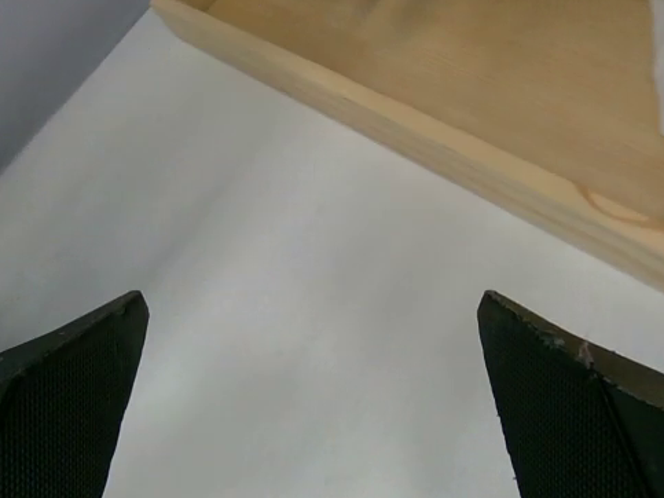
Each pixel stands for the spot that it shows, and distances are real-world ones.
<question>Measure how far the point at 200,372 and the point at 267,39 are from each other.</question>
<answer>~31.6 cm</answer>
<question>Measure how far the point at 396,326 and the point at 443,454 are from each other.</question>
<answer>~8.6 cm</answer>
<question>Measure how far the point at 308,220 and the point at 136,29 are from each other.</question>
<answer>~34.7 cm</answer>
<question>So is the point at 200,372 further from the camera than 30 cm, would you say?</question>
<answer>Yep</answer>
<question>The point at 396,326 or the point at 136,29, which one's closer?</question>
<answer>The point at 396,326</answer>
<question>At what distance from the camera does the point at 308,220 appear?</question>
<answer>~42.9 cm</answer>
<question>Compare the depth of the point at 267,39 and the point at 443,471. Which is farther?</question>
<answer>The point at 267,39</answer>
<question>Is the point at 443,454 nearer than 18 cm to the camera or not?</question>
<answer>Nope</answer>
